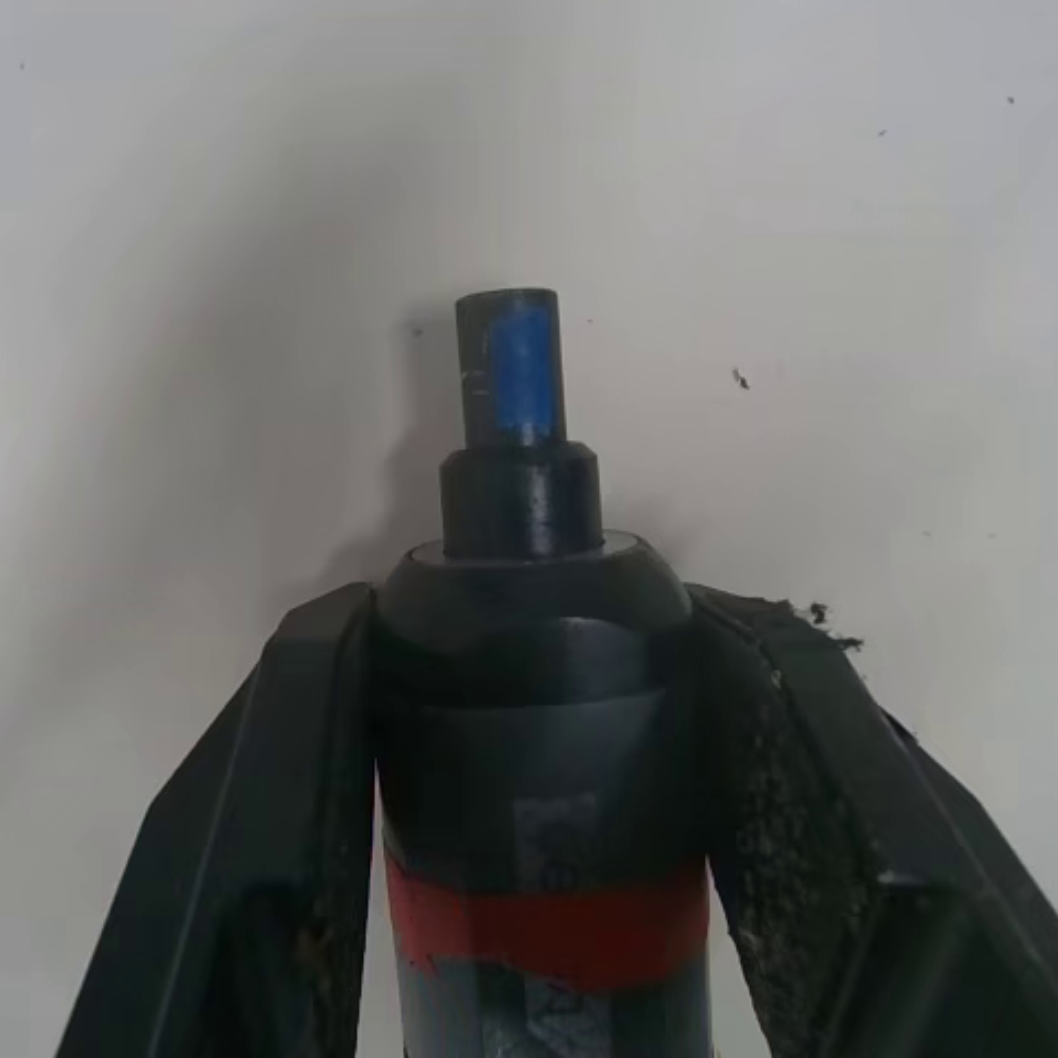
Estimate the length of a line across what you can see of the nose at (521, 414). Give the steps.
Actual size: about 2.5 cm
Edges: (521, 289), (521, 558)
Size in pixels = 558 - 289 = 269 px
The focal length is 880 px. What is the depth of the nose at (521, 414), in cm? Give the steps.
Depth = focal length * actual size / size in pixels = 880 * 2.5 / 269 = 8.2 cm
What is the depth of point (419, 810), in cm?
8.2
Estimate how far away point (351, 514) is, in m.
0.104
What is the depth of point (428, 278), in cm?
10.1
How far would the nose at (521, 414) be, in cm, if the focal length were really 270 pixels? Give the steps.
Depth = focal length * actual size / size in pixels = 270 * 2.5 / 269 = 2.5 cm
